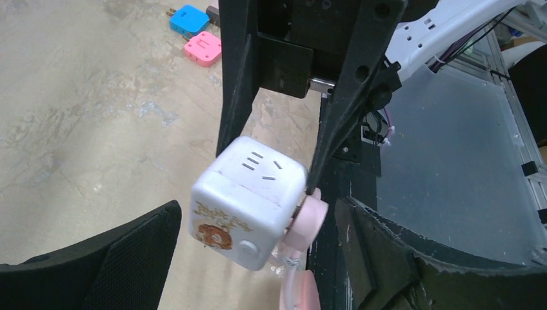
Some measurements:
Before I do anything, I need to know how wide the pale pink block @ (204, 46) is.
0.062 metres.
